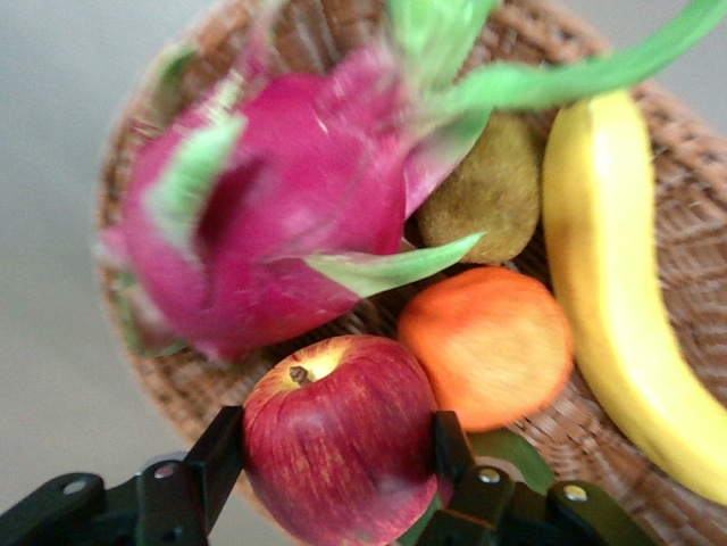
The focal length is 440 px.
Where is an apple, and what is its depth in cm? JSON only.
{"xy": [339, 440], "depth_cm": 12.5}
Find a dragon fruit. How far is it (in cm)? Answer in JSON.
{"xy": [270, 198], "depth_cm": 13.2}
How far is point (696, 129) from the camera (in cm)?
16.7
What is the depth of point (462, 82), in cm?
11.8
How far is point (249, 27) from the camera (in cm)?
17.6
